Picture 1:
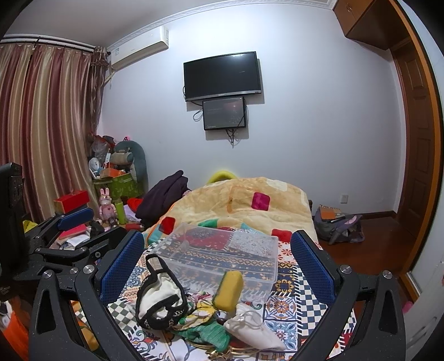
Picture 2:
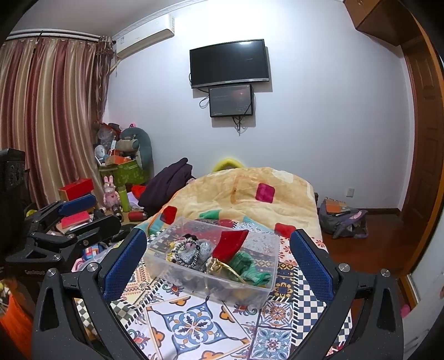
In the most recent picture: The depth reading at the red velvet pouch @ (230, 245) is 0.3 metres.
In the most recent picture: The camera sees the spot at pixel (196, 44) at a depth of 1.3 metres.
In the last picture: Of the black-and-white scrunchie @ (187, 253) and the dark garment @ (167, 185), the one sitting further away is the dark garment.
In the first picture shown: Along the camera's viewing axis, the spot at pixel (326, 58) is 1.2 metres out.
